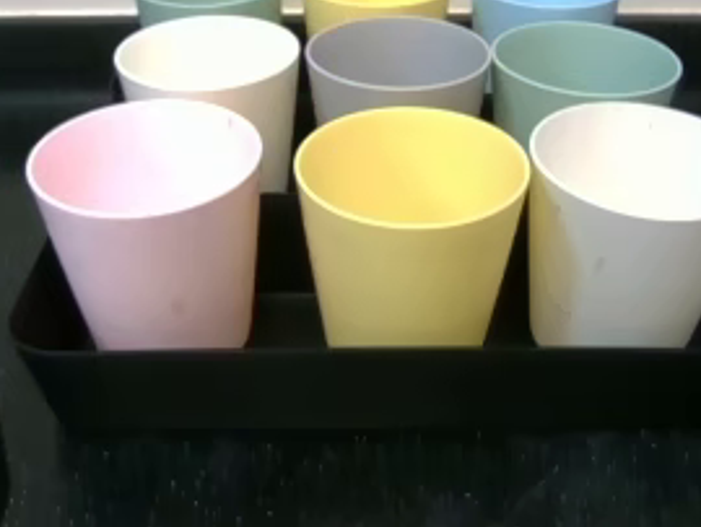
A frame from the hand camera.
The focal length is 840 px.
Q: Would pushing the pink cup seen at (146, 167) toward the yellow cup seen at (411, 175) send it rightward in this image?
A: yes
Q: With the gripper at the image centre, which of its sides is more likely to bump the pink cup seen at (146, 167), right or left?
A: left
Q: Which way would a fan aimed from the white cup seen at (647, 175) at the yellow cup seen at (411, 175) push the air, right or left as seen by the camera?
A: left
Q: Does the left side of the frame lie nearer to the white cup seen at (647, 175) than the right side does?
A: no
